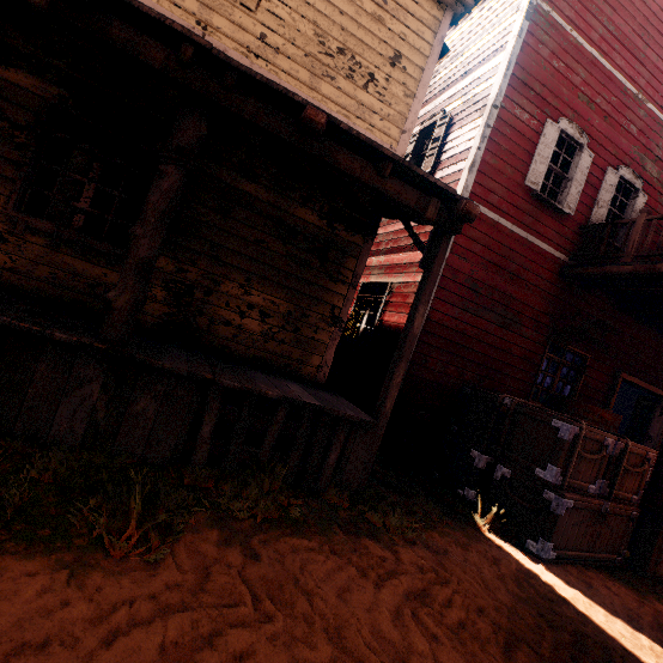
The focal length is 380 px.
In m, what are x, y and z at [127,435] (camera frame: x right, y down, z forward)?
(-1.96, 0.99, 3.60)

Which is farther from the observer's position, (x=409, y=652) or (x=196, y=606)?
(x=409, y=652)

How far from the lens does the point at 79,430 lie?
11.3ft

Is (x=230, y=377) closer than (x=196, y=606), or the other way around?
(x=196, y=606)

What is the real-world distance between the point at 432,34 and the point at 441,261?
4.44 meters

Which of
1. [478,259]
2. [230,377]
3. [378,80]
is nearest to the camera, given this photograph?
[230,377]

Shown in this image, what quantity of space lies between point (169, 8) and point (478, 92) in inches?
228

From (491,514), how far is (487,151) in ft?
20.4

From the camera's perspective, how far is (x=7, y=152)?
4.46 meters

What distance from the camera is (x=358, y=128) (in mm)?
6111

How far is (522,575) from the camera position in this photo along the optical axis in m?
4.35

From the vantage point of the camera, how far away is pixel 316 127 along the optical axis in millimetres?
3495

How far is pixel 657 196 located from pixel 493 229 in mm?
4956

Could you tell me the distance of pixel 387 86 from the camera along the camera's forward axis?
6.23m

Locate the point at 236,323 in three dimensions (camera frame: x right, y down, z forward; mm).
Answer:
(-1447, -117, 5732)

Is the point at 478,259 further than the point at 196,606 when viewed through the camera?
Yes

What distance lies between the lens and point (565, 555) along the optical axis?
5.11 metres

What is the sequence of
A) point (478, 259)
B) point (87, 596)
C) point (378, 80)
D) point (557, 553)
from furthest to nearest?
point (478, 259) > point (378, 80) > point (557, 553) > point (87, 596)

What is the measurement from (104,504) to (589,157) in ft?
33.4

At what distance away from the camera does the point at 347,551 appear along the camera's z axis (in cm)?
344

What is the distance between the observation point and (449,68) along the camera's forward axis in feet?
30.1

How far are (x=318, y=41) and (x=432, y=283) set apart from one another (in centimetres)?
413

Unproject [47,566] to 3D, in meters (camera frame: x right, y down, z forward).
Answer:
(-1.61, 1.33, 2.11)
